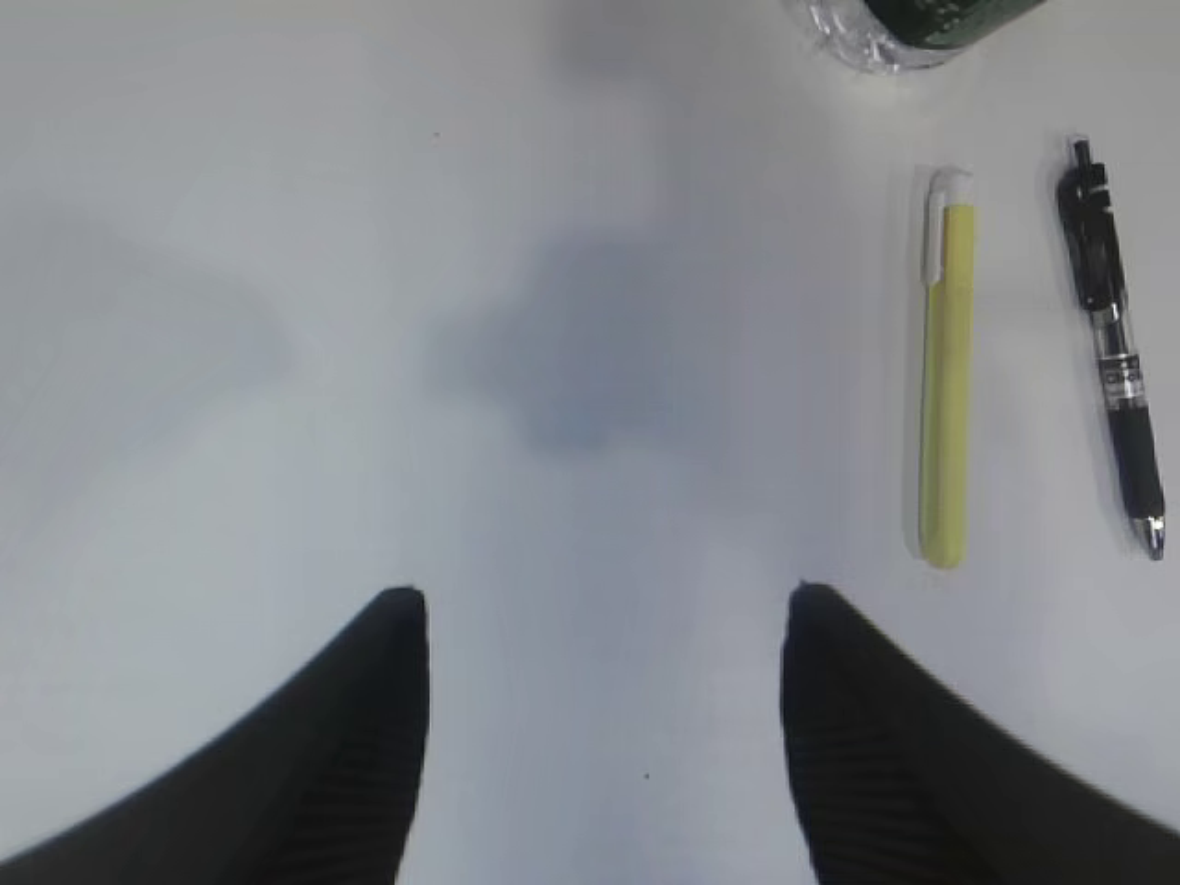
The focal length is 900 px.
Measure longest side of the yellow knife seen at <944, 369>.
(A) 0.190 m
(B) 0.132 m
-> (B) 0.132 m
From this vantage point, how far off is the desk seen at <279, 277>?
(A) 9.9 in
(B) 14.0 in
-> (A) 9.9 in
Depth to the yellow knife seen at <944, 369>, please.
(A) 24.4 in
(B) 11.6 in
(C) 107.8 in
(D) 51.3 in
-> (B) 11.6 in
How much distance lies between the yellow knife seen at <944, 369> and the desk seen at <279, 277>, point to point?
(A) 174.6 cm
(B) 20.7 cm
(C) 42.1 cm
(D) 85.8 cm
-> (B) 20.7 cm
